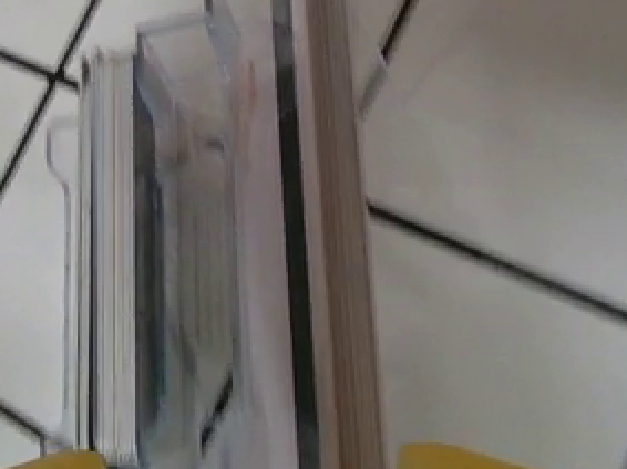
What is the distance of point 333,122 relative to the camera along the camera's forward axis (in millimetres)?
126

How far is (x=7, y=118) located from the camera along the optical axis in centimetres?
28.1

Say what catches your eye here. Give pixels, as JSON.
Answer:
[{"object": "rack", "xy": [222, 273]}]

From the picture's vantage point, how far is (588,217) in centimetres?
22.9

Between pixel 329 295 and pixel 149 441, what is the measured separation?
0.065 m

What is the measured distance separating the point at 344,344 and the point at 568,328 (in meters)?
0.121

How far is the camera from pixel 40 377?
0.261 meters

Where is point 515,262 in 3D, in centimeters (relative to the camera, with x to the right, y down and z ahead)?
(5.1, 0.7, 23.2)

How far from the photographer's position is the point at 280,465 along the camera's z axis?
0.439 ft

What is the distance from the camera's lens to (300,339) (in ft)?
0.417

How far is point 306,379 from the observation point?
4.87 inches

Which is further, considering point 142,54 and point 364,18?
point 364,18

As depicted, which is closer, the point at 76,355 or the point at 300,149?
the point at 300,149

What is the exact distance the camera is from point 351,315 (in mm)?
122

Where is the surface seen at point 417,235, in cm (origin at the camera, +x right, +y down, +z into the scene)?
(2.8, 0.0, 24.0)

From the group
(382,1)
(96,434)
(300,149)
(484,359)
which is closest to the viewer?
(300,149)

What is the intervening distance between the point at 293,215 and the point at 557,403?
121mm

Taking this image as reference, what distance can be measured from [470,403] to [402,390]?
0.017 metres
